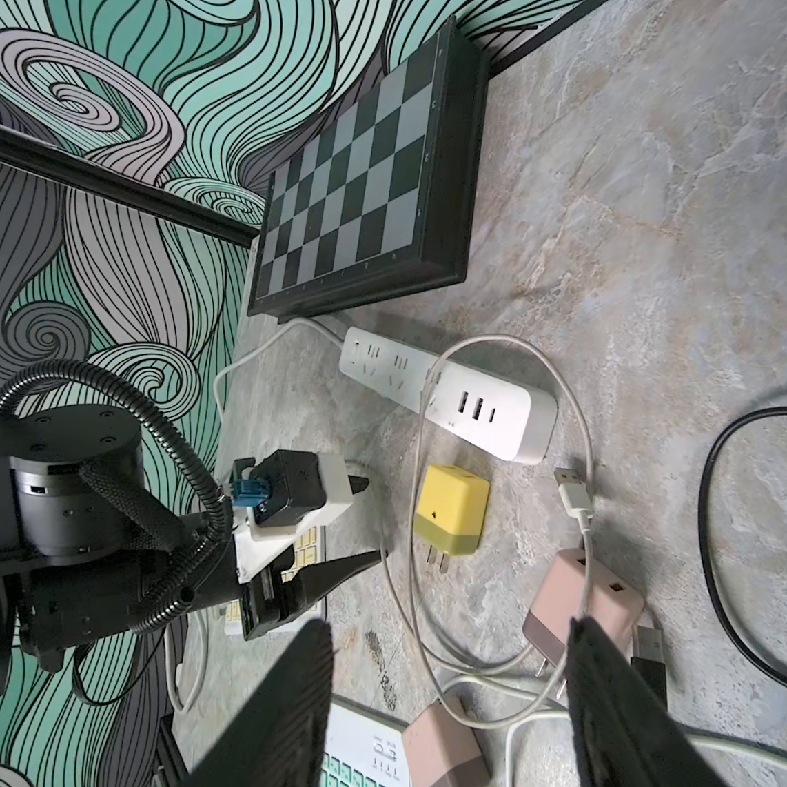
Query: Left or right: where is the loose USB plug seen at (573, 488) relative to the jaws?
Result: right
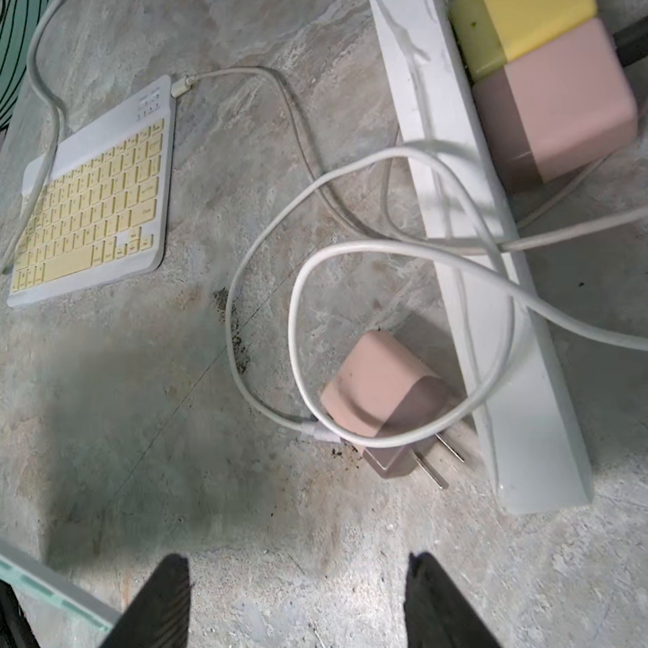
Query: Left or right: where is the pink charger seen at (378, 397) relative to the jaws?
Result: right
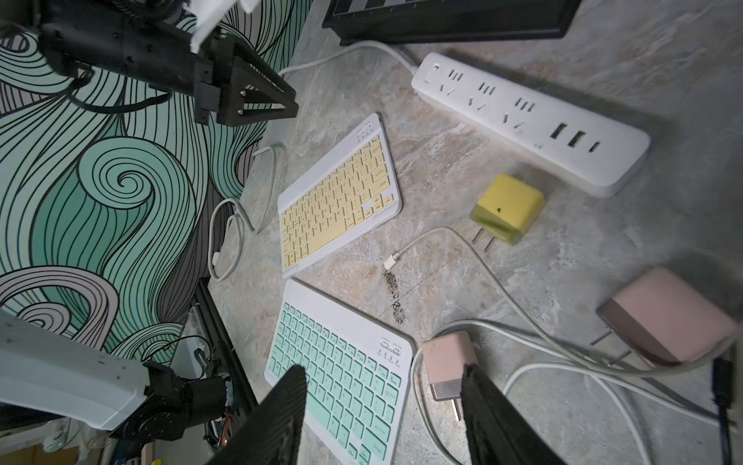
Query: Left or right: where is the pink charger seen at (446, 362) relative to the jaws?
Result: right
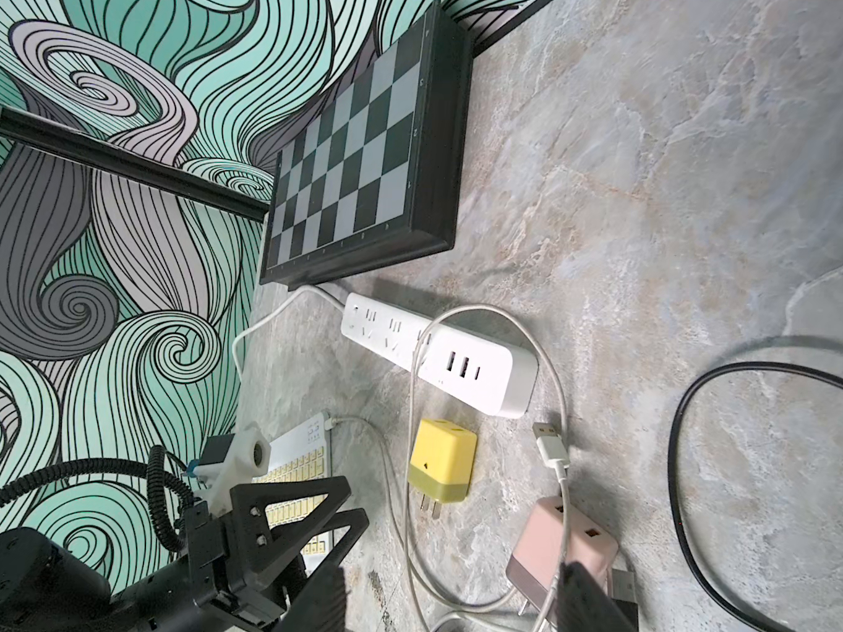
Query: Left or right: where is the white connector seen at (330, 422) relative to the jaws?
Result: left
